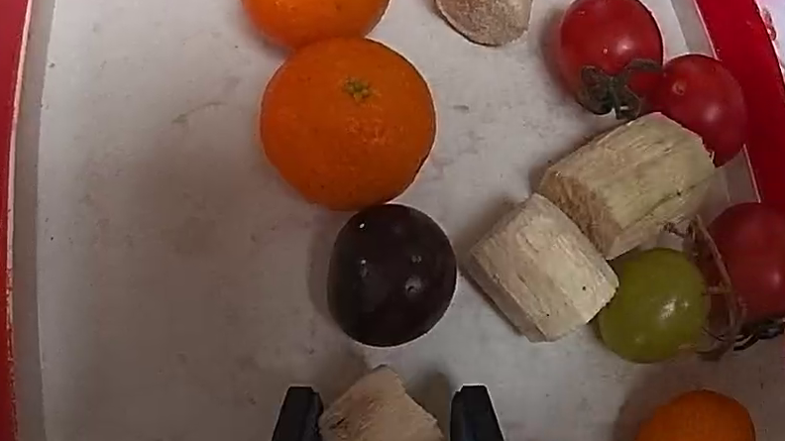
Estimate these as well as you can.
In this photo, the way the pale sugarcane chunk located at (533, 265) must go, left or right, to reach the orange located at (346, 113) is left.
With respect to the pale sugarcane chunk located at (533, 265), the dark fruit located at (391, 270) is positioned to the left in the frame.
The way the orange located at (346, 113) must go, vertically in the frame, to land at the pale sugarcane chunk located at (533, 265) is down.
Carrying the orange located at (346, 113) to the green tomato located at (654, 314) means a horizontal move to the right in the frame.
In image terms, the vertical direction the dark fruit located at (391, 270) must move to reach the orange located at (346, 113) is up.
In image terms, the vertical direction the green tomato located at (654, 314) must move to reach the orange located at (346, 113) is up.
